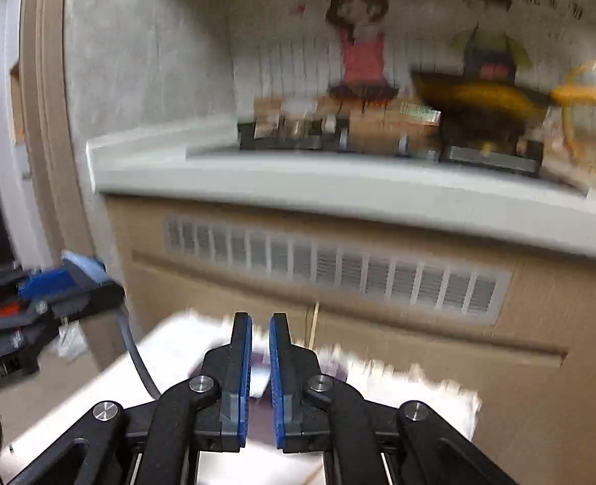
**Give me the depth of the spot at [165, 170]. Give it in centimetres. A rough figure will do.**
48 cm

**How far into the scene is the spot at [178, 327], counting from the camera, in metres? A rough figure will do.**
0.59 m

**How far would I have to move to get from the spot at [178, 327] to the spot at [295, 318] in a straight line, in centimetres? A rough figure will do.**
25 cm

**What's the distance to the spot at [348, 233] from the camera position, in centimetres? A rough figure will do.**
42 cm

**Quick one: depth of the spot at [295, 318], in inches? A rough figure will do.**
21 in

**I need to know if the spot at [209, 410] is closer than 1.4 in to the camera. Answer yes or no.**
No

